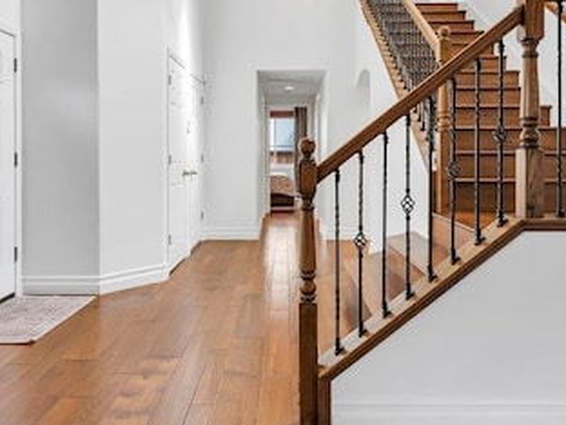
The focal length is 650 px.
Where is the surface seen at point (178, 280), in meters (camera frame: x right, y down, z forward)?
(-0.95, 0.60, 5.94)

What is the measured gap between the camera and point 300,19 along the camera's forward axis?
845cm

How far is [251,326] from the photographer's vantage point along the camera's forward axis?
4.41 m

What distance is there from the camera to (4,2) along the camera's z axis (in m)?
4.91

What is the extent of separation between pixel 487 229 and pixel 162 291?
3.34 meters

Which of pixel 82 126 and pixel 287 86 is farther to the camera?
pixel 287 86

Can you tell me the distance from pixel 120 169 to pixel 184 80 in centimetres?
184

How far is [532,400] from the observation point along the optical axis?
272 cm

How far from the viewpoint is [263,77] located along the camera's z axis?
921 cm

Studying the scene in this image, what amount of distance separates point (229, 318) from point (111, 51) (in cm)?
243

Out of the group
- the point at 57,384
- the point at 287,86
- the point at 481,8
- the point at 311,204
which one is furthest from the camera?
the point at 287,86

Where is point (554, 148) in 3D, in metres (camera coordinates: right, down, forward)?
(1.88, -0.45, 4.43)

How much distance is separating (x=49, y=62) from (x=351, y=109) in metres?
4.29

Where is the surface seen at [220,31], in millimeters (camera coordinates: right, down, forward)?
(-844, -2436, 8508)

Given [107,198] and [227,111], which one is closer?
[107,198]

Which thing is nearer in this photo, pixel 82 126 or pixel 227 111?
pixel 82 126

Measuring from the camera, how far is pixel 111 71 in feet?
17.4

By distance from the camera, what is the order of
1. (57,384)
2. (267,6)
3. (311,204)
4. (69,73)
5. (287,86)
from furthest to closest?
(287,86), (267,6), (69,73), (57,384), (311,204)

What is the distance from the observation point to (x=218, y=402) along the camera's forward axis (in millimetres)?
3105

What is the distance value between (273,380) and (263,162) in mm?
8044

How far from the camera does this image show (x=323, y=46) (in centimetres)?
848

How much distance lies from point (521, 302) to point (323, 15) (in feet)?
21.3

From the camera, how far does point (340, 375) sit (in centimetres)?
271
